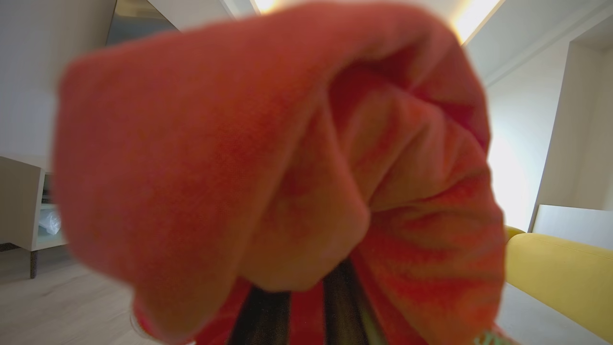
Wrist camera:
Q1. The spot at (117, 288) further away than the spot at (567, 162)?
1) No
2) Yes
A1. 1

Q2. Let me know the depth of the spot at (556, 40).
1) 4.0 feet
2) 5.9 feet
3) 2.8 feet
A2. 2

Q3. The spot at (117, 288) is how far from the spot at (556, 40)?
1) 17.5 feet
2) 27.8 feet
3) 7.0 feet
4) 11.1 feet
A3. 4

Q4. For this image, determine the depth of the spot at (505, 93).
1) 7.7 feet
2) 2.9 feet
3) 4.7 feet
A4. 1

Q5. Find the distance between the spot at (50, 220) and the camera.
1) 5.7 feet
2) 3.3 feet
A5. 2

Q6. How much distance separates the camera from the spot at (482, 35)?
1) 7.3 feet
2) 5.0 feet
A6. 1

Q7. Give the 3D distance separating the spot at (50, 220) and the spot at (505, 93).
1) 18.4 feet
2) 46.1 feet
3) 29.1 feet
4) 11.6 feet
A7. 4

